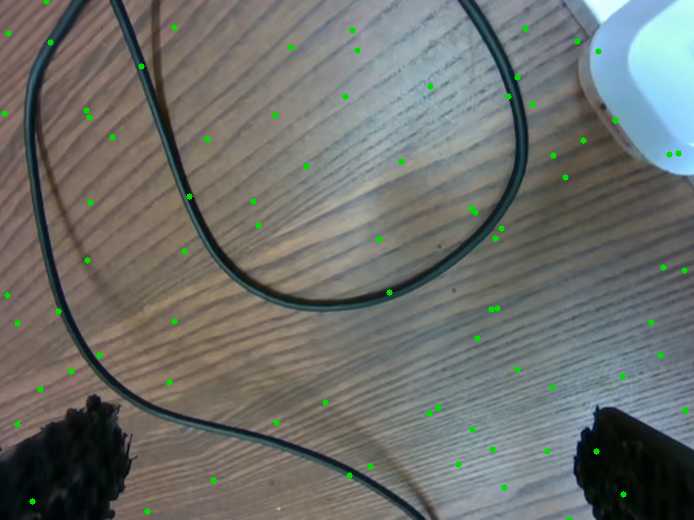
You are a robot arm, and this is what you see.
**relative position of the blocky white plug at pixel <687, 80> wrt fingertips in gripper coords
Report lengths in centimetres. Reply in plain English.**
The move is 8.0 centimeters to the right, 6.3 centimeters up and 5.2 centimeters forward.

